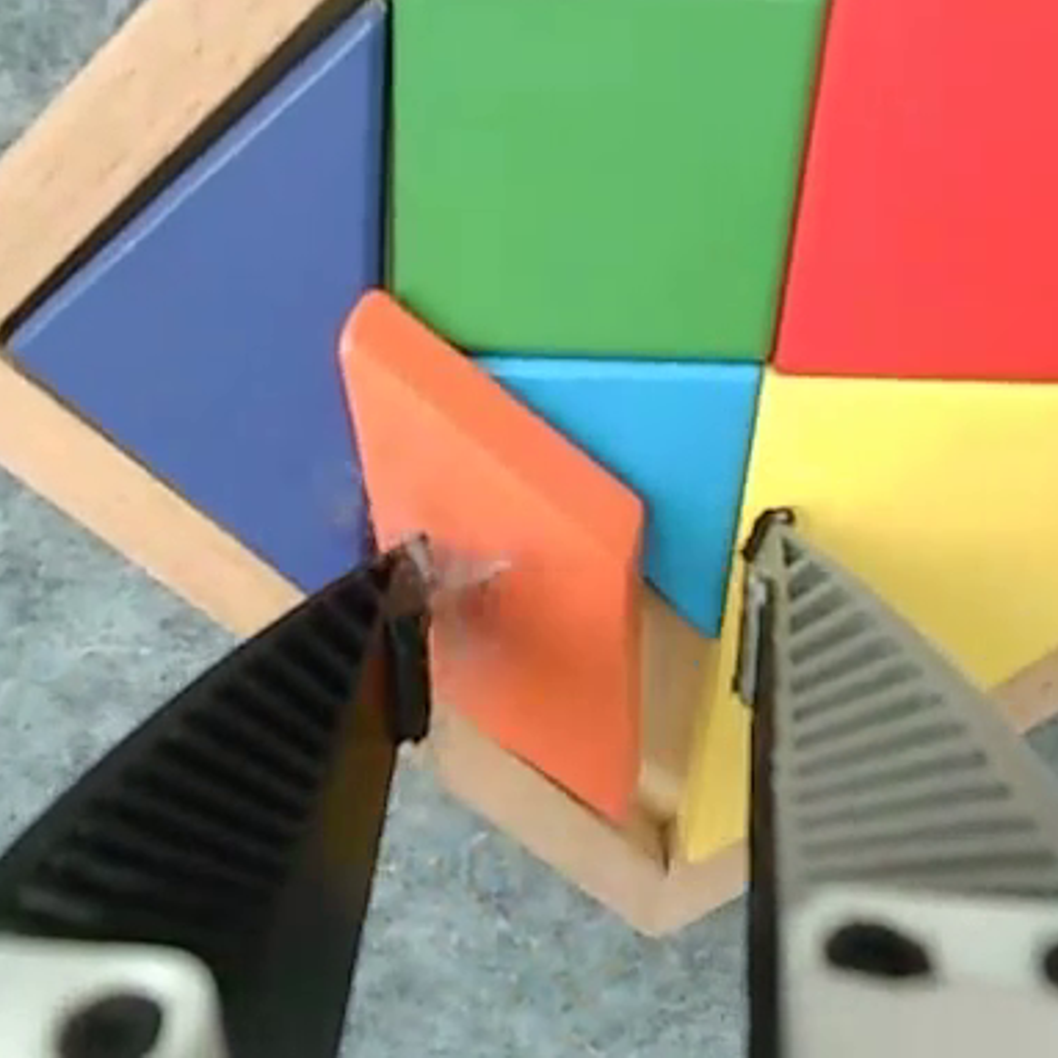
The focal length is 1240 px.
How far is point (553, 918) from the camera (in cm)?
17.1
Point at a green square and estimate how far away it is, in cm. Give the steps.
Pixel: (595, 125)
Edge pixels: (394, 155), (797, 169)
Apparent size = √((797 − 394)² + (169 − 155)²) = 403 px
Physical size ≈ 3.5 cm
Distance = focal length × physical size / apparent size = 1240 × 3.5 / 403 = 10.8 cm
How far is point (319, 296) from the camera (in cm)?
11.5
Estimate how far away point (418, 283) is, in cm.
11.3
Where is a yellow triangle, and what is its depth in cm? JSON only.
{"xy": [1006, 512], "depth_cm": 12.6}
